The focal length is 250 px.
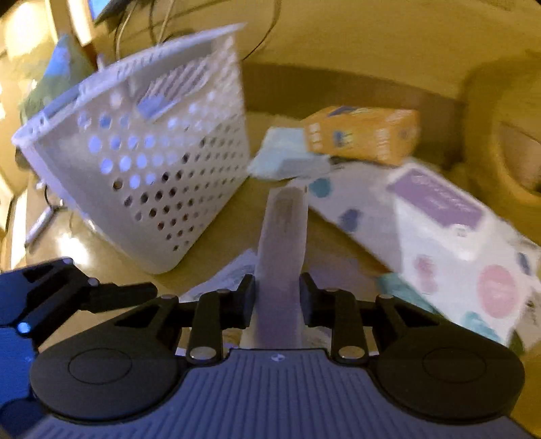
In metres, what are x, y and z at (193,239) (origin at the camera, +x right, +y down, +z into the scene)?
(-0.076, 0.016, 0.217)

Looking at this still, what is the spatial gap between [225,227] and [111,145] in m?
0.14

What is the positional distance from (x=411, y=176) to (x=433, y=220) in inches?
2.11

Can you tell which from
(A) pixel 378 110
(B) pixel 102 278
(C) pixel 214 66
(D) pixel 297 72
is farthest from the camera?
(D) pixel 297 72

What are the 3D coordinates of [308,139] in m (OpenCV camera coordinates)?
(0.034, -0.093, 0.273)

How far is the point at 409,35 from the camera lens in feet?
0.58

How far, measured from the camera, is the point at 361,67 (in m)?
0.24

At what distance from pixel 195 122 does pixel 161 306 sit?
0.14 m

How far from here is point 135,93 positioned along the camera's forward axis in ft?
0.36

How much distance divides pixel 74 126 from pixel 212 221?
167mm

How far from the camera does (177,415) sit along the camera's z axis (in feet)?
0.11

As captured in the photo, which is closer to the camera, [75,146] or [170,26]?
[75,146]

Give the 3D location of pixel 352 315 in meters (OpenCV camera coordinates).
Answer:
(0.024, 0.031, 0.077)

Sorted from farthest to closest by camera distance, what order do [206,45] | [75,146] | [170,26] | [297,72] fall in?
[170,26] > [297,72] > [206,45] > [75,146]

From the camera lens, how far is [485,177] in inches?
7.09

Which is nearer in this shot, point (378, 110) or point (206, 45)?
point (206, 45)

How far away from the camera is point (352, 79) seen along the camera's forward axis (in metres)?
0.26

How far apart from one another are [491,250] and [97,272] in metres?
0.37

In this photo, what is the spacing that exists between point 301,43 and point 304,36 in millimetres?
10

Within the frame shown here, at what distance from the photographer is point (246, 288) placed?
10.9cm

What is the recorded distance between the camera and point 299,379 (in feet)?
0.16

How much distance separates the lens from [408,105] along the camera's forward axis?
234mm

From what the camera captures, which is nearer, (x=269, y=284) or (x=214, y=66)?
(x=269, y=284)
